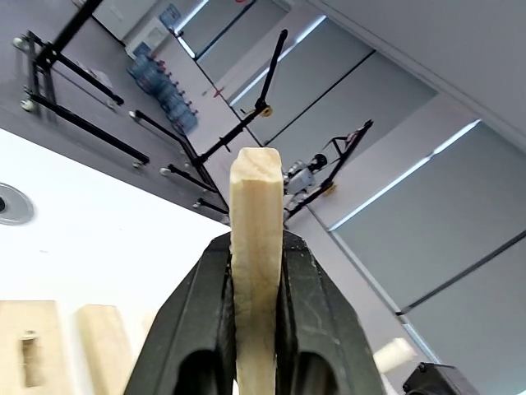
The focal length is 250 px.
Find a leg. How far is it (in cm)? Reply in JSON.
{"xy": [255, 181], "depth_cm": 5.8}
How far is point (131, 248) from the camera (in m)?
0.379
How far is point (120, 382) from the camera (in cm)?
22.0
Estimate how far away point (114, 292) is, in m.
0.307
